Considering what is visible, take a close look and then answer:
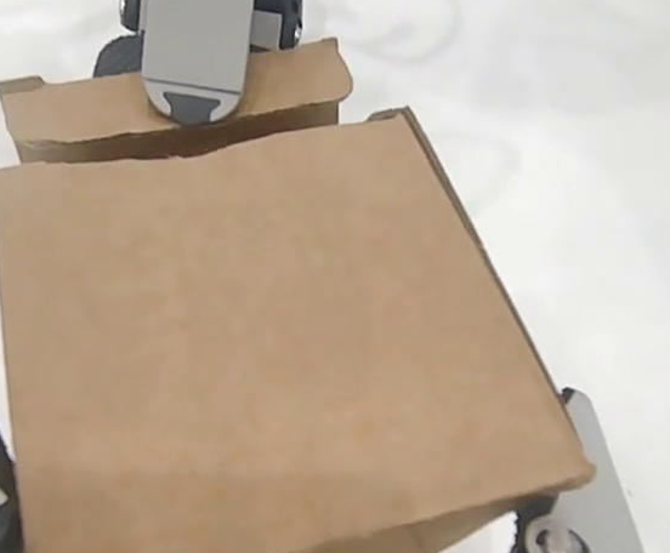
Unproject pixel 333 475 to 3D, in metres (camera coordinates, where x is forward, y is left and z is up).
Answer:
(0.075, 0.000, -0.026)

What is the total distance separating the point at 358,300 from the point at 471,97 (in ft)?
0.65

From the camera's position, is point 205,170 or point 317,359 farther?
point 205,170

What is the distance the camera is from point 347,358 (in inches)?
3.41

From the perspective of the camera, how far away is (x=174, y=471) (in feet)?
0.24

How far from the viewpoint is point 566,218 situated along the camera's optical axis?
233 millimetres

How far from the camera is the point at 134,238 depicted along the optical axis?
0.315 ft

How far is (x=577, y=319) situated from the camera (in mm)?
205

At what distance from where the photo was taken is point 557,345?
0.649 feet

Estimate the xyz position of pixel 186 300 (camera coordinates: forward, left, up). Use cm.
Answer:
(8.9, 2.3, -0.4)

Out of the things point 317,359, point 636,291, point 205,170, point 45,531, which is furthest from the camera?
point 636,291

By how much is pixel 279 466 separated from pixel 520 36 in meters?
0.28

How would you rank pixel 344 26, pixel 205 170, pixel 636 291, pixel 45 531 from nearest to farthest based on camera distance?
pixel 45 531
pixel 205 170
pixel 636 291
pixel 344 26

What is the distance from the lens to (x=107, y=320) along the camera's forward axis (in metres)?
0.09

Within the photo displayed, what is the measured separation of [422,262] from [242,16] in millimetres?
65

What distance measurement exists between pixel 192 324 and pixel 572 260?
17.2cm

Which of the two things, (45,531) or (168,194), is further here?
(168,194)

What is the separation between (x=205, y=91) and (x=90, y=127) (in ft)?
0.09

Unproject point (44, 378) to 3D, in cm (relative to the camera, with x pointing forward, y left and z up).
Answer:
(7.8, 4.1, -1.4)

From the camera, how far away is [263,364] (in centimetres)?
8.4

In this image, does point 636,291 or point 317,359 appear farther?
point 636,291

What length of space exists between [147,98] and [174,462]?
0.296ft

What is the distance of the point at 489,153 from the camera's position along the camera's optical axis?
0.25 metres
